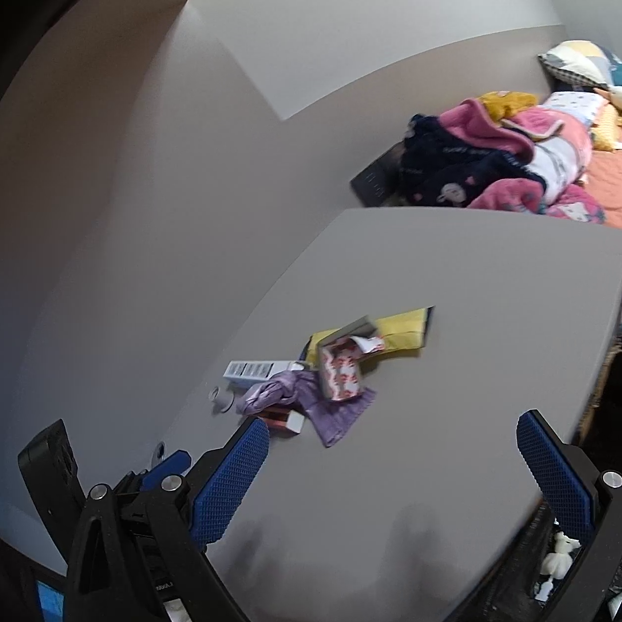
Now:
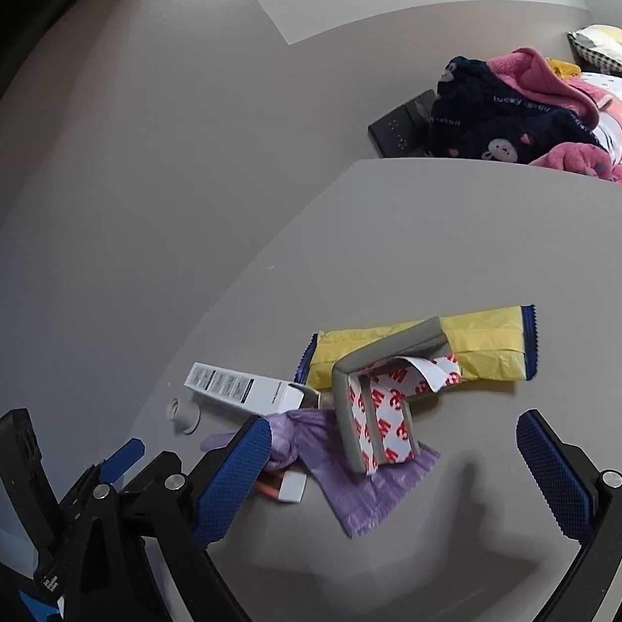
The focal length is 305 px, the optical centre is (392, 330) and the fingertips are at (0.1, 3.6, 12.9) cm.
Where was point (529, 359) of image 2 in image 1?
[425, 336]
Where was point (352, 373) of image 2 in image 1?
[325, 346]
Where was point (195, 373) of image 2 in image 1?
[232, 367]
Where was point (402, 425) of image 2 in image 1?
[354, 375]
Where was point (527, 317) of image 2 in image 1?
[427, 313]
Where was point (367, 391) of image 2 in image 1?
[336, 358]
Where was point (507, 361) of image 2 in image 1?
[412, 337]
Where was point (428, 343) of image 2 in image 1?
[363, 328]
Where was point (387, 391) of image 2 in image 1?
[346, 357]
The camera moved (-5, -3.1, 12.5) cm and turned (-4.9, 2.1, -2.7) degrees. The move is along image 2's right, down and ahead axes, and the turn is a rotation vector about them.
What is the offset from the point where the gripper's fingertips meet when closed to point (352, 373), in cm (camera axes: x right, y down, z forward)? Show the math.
Match in image 1: (325, 346)
Lens distortion: small
Without the rotation = (325, 346) rotated by (4.9, -2.1, 2.7) degrees = (313, 316)
Shift in y = 316 - 373 = -57 px
Pixels from centre = 316 - 330 = -14 px
Depth = (focal length × move down - pixels from centre × move ahead) / shift = (305 × (-3.1) - (-14) × 12.5) / (-57) = (-945.5 - (-175)) / (-57) = -770.5 / (-57) = 13.5 cm
Right of the camera = (x - centre x) × depth / focal length = (352 - 392) × 13.5 / 305 = -1.8 cm
Down from the camera = (y - centre y) × depth / focal length = (373 - 330) × 13.5 / 305 = 1.9 cm
Offset = (right, down, depth) - fingertips = (-1.8, 1.9, 13.5) - (0.1, 3.6, 12.9) = (-1.9, -1.7, 0.6) cm
Between the fingers? maybe
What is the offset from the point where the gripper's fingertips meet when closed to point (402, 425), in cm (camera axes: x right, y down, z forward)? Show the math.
Match in image 1: (354, 375)
Lens distortion: small
Without the rotation = (354, 375) rotated by (4.9, -2.1, 2.7) degrees = (342, 347)
Shift in y = 347 - 425 = -78 px
Pixels from centre = 347 - 330 = 17 px
Depth = (focal length × move down - pixels from centre × move ahead) / shift = (305 × (-3.1) - 17 × 12.5) / (-78) = (-945.5 - 212.5) / (-78) = -1158 / (-78) = 14.8 cm
Right of the camera ≈ 0.5 cm
Down from the camera ≈ 4.8 cm
Offset = (right, down, depth) - fingertips = (0.5, 4.8, 14.8) - (0.1, 3.6, 12.9) = (0.4, 1.2, 1.9) cm
Between the fingers? no
